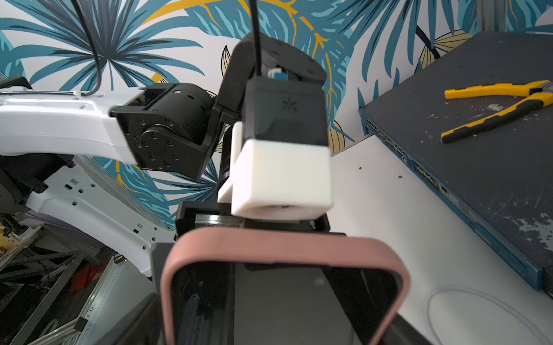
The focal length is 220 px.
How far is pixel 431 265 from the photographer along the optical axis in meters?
0.31

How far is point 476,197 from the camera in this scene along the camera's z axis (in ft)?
0.99

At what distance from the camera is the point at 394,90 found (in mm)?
564

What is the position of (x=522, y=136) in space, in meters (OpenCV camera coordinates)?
(0.329, -0.044, 0.323)

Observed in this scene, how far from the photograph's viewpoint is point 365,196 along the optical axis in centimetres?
44.3

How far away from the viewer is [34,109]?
0.568 feet

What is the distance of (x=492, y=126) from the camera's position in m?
0.35

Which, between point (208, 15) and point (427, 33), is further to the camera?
point (427, 33)

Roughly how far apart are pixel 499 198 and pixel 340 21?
428 millimetres

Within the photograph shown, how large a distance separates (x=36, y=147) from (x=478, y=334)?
0.48m

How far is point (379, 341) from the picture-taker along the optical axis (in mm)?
81

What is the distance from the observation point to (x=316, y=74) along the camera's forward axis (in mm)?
126

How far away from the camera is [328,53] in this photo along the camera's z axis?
53.8 centimetres

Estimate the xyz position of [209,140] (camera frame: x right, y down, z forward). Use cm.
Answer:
(-5.0, -2.2, 16.0)

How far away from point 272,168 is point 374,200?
407 millimetres

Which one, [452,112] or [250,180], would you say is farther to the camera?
[452,112]

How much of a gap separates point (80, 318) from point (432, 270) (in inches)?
34.51

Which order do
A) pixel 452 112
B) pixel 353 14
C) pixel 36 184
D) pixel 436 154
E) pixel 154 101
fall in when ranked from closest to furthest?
pixel 154 101 → pixel 36 184 → pixel 436 154 → pixel 452 112 → pixel 353 14

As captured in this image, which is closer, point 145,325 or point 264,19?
point 145,325

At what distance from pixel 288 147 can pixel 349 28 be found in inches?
21.99

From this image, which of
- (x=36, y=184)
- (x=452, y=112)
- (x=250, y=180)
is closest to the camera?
(x=250, y=180)

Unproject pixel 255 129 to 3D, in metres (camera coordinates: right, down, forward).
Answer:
(-0.007, -0.013, 0.071)

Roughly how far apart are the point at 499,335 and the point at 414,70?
0.54 metres
